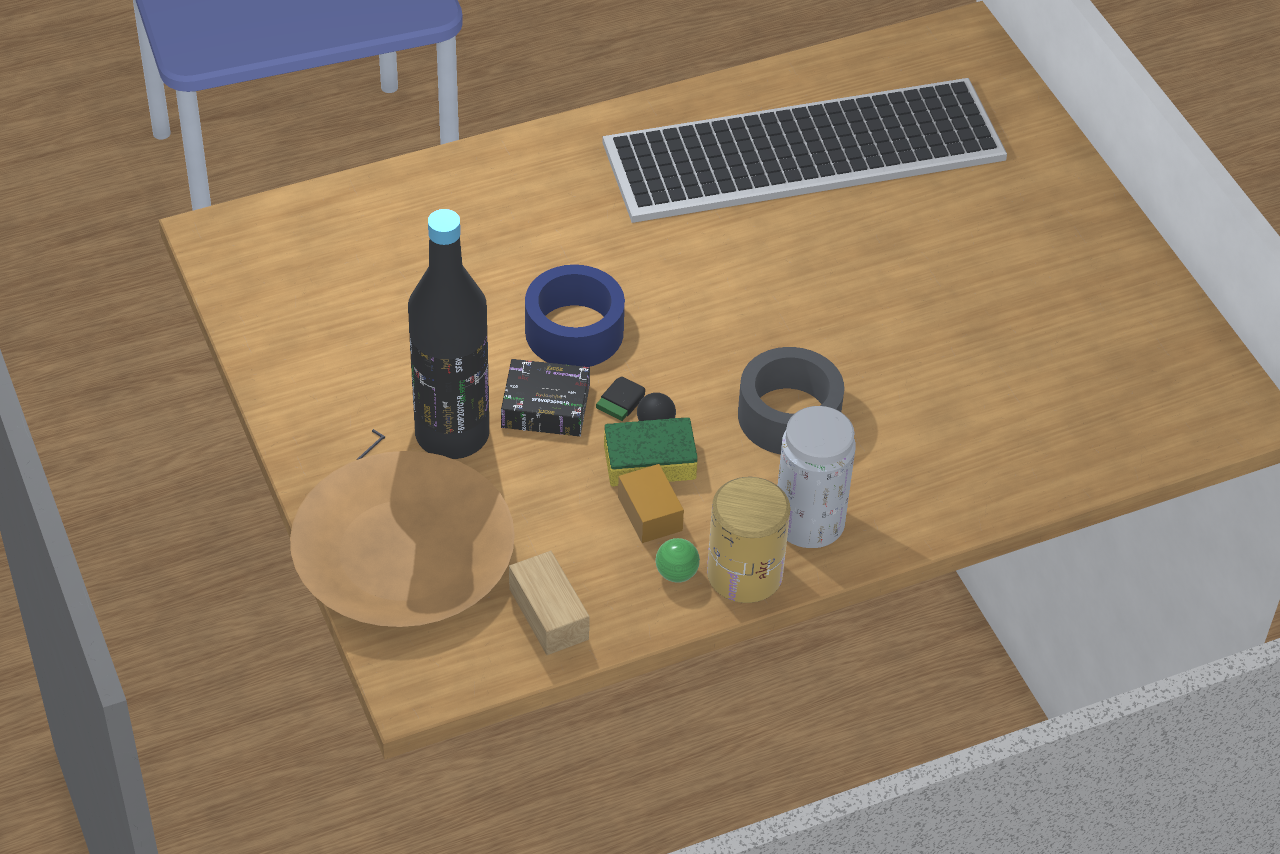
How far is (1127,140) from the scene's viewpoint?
2917 millimetres

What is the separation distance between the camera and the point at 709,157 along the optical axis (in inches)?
115.90

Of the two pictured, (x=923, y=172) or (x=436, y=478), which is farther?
(x=923, y=172)

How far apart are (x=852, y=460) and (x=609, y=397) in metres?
0.302

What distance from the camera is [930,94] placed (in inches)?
118.88

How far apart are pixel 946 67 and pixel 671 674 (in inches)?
38.62

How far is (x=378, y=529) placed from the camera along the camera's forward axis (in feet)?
8.542

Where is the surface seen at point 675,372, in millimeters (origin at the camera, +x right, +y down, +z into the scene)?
(37, -57, 2755)

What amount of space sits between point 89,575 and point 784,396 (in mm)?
1351

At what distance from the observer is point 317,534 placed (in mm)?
2586

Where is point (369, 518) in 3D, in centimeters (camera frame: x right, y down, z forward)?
(-26.7, 9.0, 261.2)

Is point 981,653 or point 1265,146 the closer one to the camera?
point 981,653

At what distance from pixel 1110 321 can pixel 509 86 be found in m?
1.776

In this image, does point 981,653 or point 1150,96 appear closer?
point 1150,96

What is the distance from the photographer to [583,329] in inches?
107.30

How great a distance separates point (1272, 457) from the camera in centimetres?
272.0

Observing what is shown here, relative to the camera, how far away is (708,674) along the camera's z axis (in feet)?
11.877

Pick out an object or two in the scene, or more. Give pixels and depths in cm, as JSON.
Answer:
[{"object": "can", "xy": [748, 539], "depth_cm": 248.3}, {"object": "jar", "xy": [817, 474], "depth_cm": 251.5}]
